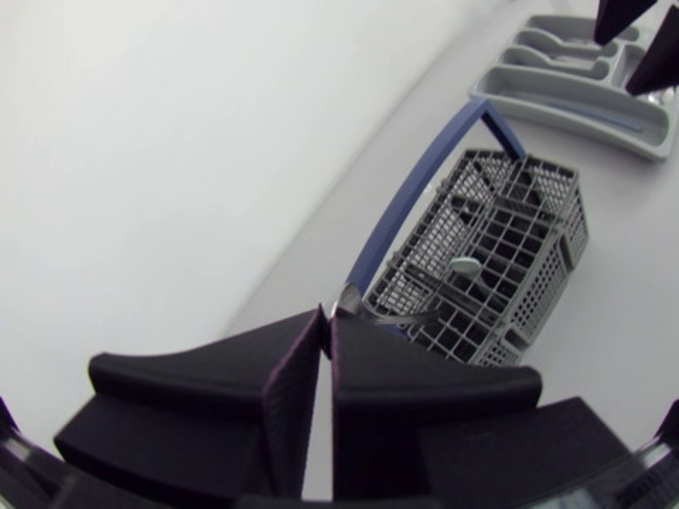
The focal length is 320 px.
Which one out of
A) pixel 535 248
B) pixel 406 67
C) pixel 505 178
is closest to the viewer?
pixel 535 248

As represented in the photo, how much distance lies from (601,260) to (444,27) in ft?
2.522

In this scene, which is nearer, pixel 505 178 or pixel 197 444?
pixel 197 444

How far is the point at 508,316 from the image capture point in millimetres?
226

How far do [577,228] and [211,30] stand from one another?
701 mm

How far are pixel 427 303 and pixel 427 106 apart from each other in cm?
53.1

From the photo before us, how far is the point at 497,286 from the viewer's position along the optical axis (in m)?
0.243

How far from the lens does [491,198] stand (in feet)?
0.929

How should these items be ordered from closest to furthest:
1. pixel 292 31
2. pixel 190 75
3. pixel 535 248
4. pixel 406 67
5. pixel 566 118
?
1. pixel 535 248
2. pixel 566 118
3. pixel 190 75
4. pixel 292 31
5. pixel 406 67

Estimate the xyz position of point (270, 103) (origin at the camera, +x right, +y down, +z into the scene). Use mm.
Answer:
(-148, -321, 621)

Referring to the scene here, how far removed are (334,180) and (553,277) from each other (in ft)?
1.920

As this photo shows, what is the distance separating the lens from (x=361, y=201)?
2.140 ft

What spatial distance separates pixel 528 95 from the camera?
44.2 cm

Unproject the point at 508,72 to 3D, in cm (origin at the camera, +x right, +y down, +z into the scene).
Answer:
(29.9, -31.2, 43.9)

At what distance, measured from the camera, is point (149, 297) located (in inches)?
26.88

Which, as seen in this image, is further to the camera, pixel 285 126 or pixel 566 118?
pixel 285 126

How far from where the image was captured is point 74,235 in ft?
1.762

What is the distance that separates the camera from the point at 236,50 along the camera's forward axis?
0.537 m

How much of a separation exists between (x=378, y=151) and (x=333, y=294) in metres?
0.342

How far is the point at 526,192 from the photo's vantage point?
0.855 feet

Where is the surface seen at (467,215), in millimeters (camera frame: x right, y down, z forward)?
(130, -38, 305)

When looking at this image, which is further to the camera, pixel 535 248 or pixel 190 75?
pixel 190 75

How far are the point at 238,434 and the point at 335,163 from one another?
750 millimetres
